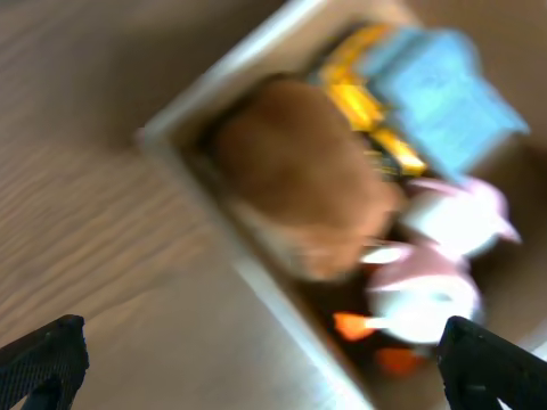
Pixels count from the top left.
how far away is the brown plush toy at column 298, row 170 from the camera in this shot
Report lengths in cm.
Roughly 18.0 centimetres.

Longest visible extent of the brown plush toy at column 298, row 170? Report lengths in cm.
It measures roughly 9.9 centimetres.

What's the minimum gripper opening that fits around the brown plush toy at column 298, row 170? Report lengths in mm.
Around 62 millimetres, I'd say.

